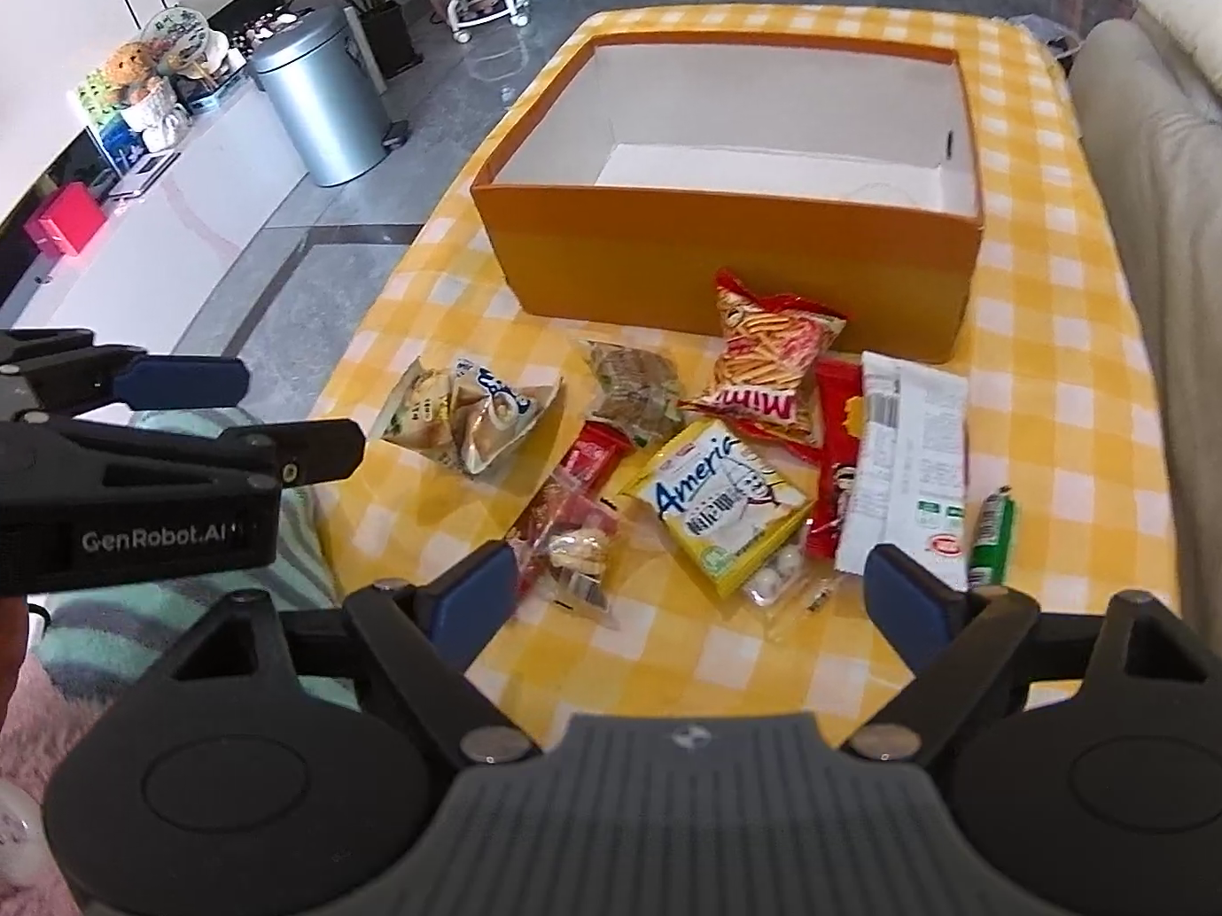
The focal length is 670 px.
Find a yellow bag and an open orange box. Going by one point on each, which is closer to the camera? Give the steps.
Yellow bag: at (730, 503), depth ≈ 32.9 cm
Open orange box: at (730, 251), depth ≈ 36.7 cm
Comparison: 32.9 < 36.7
Answer: yellow bag
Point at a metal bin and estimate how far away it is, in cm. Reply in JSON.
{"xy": [327, 96], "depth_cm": 122.7}
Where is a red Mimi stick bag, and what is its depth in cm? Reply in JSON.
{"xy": [774, 353], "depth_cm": 35.5}
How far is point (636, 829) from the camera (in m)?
0.045
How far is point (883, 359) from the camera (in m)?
0.368
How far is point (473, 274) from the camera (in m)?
0.498
